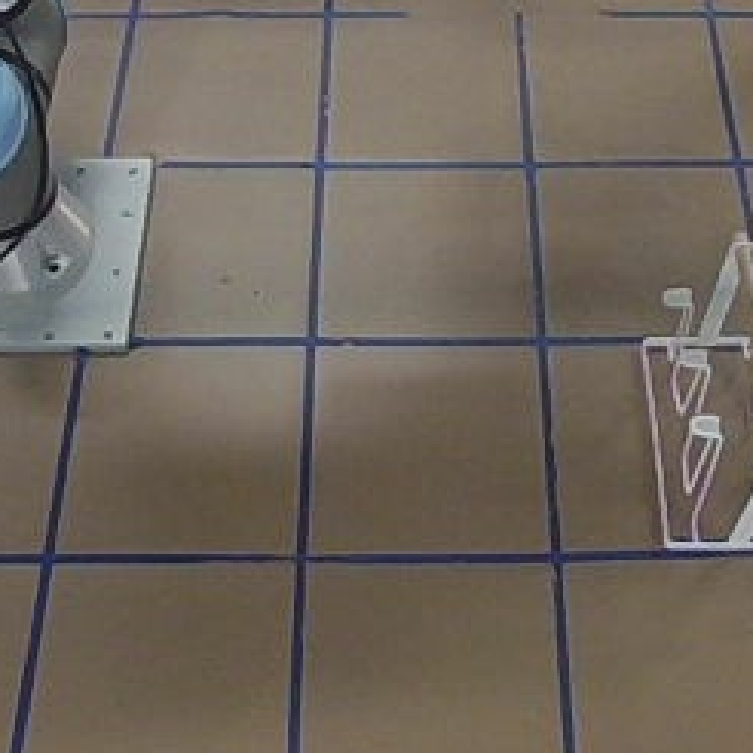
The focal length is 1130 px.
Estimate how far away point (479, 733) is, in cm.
98.0
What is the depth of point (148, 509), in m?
1.09
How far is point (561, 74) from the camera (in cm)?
136.4
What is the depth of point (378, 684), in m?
1.00
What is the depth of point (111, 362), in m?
1.17
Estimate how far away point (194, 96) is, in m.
1.35
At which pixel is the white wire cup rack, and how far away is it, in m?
(730, 454), 1.110 m
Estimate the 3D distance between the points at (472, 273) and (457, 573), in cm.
34.3
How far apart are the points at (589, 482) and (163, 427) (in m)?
0.43
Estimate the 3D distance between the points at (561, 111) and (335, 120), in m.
0.27
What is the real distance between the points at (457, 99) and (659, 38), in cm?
27.0
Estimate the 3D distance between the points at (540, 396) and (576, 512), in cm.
13.1
